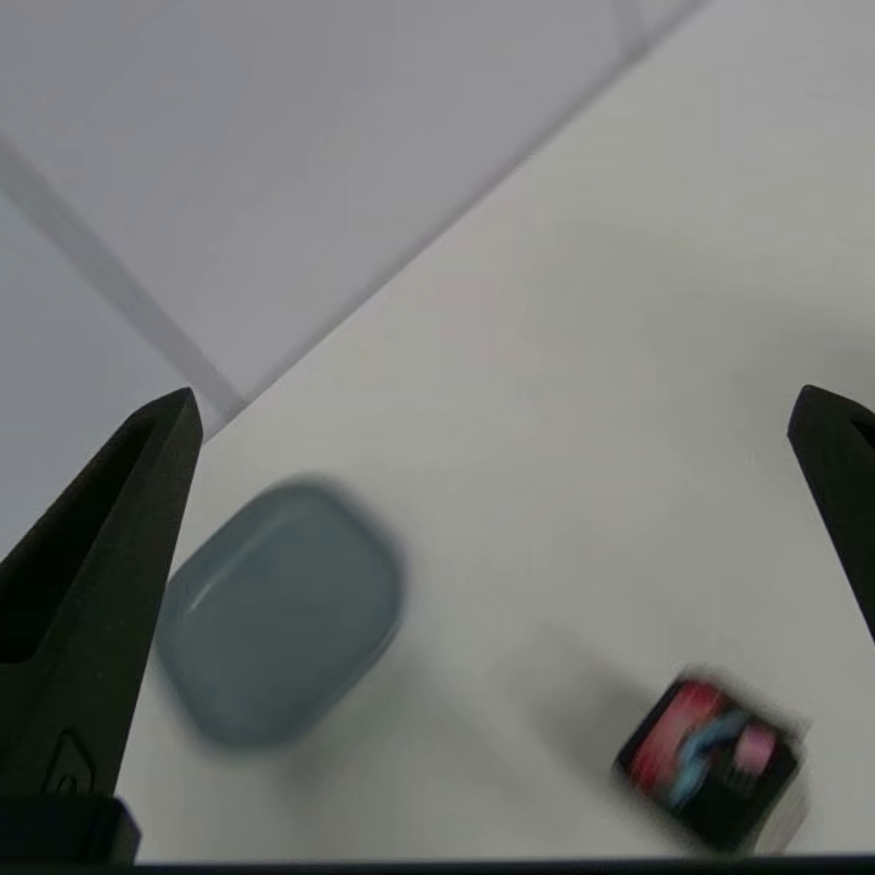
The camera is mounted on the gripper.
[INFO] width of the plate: 14.1 centimeters
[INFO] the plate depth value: 42.5 centimeters
